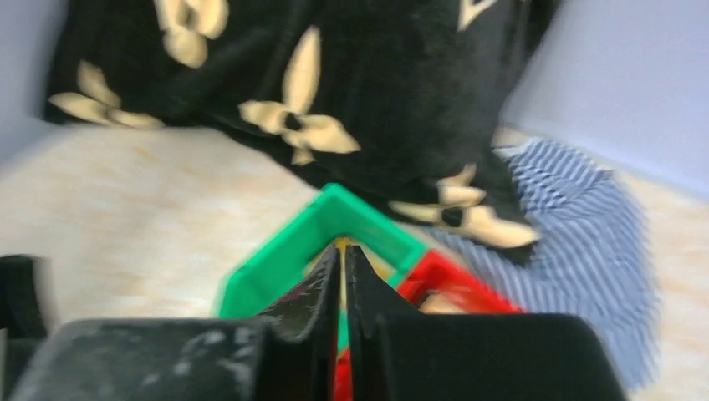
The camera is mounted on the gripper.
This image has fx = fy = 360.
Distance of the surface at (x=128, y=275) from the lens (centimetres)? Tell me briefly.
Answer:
In this image, the depth of the surface at (x=128, y=275) is roughly 41.5 centimetres.
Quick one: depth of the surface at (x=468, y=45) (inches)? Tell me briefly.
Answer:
The z-distance from the camera to the surface at (x=468, y=45) is 13.0 inches.
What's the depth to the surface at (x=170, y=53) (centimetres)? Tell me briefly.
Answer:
The distance from the camera to the surface at (x=170, y=53) is 42.2 centimetres.
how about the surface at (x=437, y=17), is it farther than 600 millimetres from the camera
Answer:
nope
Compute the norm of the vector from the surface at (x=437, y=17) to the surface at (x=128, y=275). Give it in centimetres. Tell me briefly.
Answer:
As the crow flies, the surface at (x=437, y=17) to the surface at (x=128, y=275) is 42.8 centimetres.
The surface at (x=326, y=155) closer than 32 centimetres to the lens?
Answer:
nope
